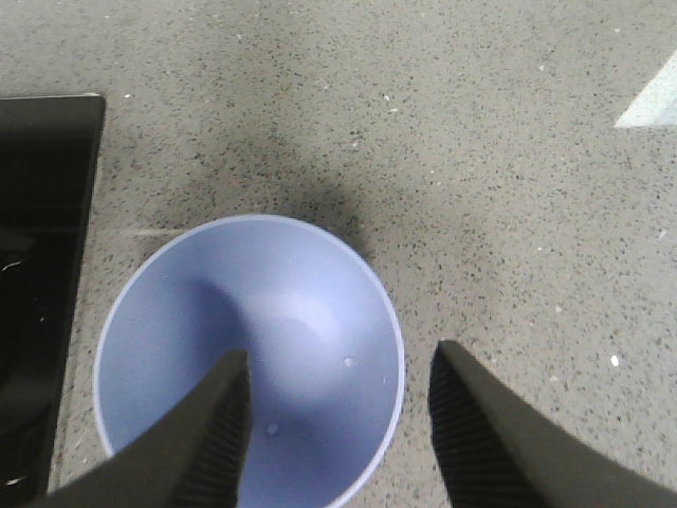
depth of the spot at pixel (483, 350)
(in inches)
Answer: Its depth is about 11.9 inches.
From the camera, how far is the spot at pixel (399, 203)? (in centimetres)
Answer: About 33.3 centimetres from the camera.
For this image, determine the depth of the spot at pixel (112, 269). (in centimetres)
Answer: 33.5 centimetres, roughly.
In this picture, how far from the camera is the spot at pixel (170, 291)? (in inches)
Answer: Somewhere near 10.8 inches.
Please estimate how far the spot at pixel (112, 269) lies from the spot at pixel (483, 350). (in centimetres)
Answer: roughly 23.7 centimetres
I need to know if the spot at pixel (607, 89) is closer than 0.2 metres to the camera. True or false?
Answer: false
